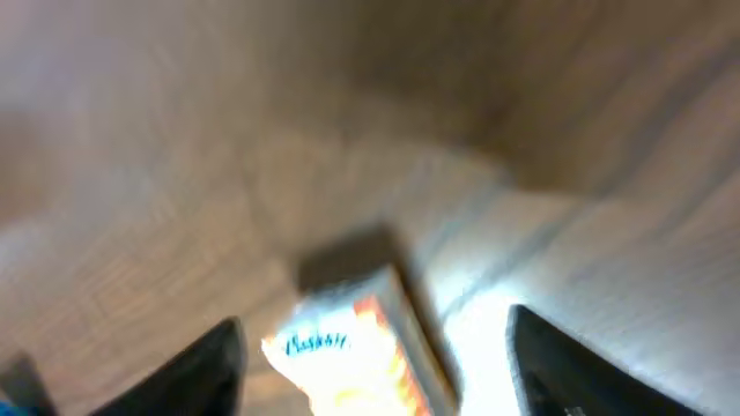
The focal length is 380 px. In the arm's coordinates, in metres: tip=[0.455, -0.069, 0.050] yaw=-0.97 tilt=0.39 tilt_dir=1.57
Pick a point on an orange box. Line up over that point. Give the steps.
Orange box: at (346, 358)
Going straight down, the gripper lands at: (414, 264)
Error right in the image ≈ -0.016 m
Error up in the image ≈ -0.024 m
Image right, in the arm's axes = (cos(yaw), sin(yaw)) = (cos(-0.97), sin(-0.97)) = (0.565, -0.825)
Image up, in the arm's axes = (-sin(yaw), cos(yaw)) = (0.825, 0.565)
Move = error right × image right + error up × image up = -0.016 × (0.565, -0.825) + (-0.024) × (0.825, 0.565) = (-0.029, 0.000) m
New position = tip + move = (0.455, -0.069) + (-0.029, 0.000) = (0.426, -0.069) m
Length of the move = √((-0.029)² + 0.000²) = 0.029 m
Already lined up (within 0.02 m)? 0.029 ≥ 0.02, so no
